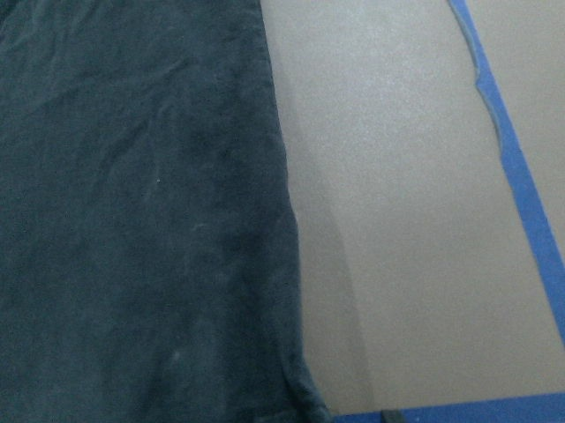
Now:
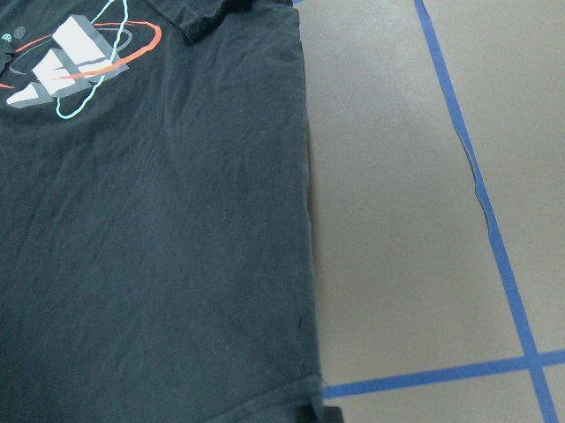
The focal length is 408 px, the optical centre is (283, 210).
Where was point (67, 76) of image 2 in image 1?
out of view
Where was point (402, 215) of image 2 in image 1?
[344, 115]
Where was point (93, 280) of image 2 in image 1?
out of view
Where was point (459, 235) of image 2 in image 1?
[444, 149]
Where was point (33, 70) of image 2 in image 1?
out of view
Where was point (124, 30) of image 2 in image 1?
out of view
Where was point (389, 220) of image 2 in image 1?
[322, 123]
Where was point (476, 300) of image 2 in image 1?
[472, 266]
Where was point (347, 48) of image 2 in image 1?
out of view
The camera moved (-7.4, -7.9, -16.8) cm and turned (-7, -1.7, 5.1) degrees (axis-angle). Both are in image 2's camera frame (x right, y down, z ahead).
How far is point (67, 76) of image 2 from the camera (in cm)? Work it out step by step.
Match in image 1: out of view, so can't triangulate
Depth by eye ≈ 49.6 cm
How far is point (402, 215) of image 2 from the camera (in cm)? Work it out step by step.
Match in image 1: (344, 115)
Lens distortion: small
Without the rotation = (344, 115) rotated by (7, 1.7, -5.1) degrees = (348, 54)
Parallax in y = 54 - 215 = -161 px
Pixels from centre = 54 - 210 = -156 px
Depth = (focal length · move down - pixels from centre · move ahead) / parallax = (408 · (-7.9) - (-156) · (-16.8)) / (-161) = (-3223.2 - 2620.8) / (-161) = -5844 / (-161) = 36.3 cm
